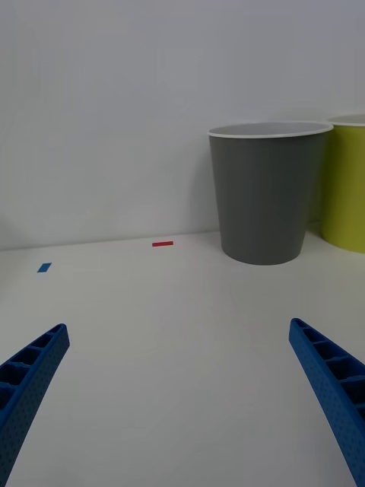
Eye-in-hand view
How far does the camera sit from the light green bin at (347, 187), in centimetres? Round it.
Roughly 53 centimetres
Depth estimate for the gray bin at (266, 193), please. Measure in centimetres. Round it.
Roughly 46 centimetres
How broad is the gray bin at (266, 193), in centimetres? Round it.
Roughly 17 centimetres
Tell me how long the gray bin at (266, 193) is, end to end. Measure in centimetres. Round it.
Roughly 28 centimetres
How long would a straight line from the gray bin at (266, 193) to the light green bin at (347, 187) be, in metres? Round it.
Roughly 0.17 metres
